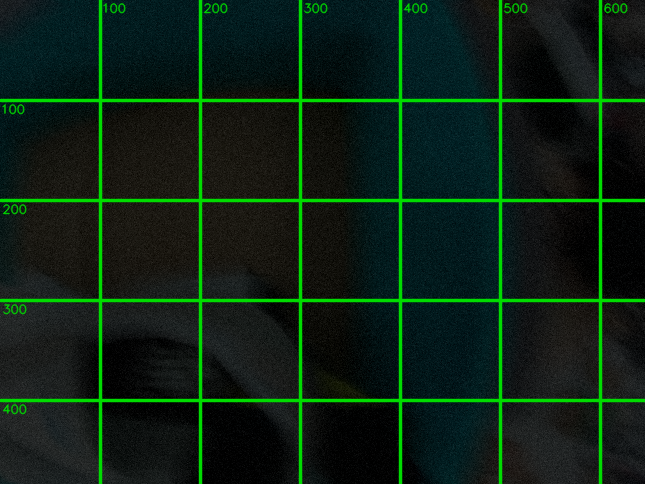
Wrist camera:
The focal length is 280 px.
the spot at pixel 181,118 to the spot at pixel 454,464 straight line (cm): 26.8
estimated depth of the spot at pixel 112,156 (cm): 17.7
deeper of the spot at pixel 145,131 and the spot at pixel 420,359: spot at pixel 145,131
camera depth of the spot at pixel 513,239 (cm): 23.1
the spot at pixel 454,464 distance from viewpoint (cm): 6.7
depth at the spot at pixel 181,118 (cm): 18.7
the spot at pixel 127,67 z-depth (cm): 13.7
